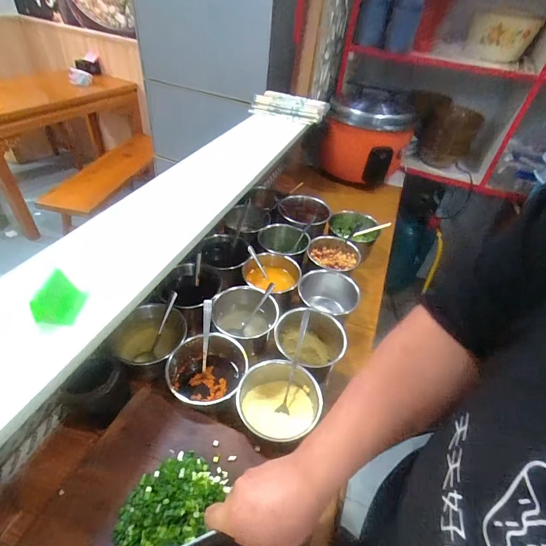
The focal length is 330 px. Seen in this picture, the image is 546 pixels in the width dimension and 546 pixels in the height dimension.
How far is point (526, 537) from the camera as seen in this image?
0.561 feet

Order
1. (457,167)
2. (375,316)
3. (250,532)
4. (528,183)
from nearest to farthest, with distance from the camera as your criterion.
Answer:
1. (250,532)
2. (375,316)
3. (528,183)
4. (457,167)

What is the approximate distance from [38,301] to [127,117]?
2.246 meters

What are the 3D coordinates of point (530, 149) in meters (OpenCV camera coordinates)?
(1.056, -0.507, 1.351)

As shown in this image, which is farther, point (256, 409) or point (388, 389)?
point (256, 409)

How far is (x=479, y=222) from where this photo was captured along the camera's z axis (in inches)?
59.68

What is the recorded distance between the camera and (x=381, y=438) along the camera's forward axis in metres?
0.341

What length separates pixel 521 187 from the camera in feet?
4.188

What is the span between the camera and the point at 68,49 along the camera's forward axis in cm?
200.2

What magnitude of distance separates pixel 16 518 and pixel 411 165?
1.511 meters

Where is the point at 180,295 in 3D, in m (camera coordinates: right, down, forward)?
(-0.204, 0.050, 0.727)

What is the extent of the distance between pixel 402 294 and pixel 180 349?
5.712 feet

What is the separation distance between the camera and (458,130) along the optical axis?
1.366 meters

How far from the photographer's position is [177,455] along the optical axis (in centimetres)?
47.5

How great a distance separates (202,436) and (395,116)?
1082mm

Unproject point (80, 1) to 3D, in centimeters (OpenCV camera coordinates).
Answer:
(-107.1, -151.1, 183.2)

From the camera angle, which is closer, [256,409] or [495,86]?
[256,409]

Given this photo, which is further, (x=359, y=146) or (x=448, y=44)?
(x=448, y=44)

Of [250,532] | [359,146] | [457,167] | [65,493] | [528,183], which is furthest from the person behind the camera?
[457,167]

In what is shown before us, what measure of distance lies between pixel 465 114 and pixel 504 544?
5.128 feet

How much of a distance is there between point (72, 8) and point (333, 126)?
1863mm

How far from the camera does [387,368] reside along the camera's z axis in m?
0.354

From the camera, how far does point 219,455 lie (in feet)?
1.585
